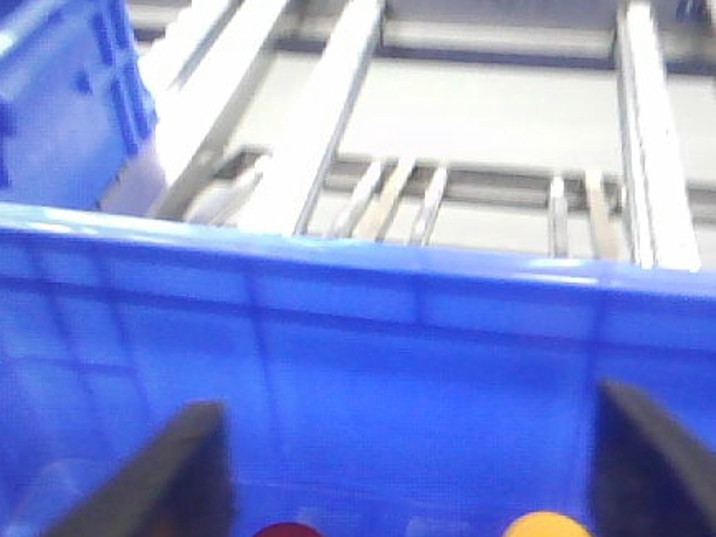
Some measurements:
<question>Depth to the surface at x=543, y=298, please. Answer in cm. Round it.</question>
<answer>31 centimeters</answer>
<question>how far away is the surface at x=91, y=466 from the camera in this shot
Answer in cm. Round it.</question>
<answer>44 centimeters</answer>
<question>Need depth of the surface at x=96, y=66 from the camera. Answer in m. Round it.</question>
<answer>0.57 meters</answer>
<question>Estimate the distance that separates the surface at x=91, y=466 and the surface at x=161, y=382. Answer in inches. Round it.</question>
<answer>3 inches</answer>
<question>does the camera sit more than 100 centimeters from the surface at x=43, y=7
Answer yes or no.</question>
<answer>no</answer>
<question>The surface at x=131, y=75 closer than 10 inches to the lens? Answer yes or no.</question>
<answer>no</answer>
